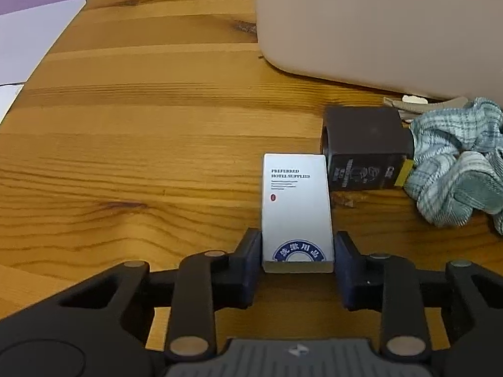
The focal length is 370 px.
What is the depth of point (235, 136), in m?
0.217
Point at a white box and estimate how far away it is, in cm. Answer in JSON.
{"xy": [296, 203], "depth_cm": 16.4}
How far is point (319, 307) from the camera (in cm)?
15.4
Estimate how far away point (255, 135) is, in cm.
21.8
